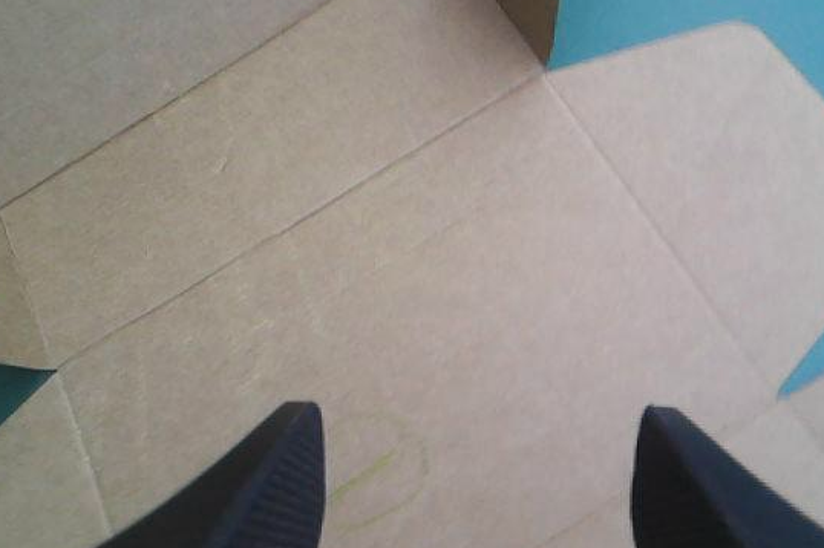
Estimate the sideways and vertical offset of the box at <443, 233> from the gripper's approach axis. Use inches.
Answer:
It's 0.6in to the left and 1.7in down.
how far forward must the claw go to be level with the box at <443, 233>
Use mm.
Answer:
237mm more.
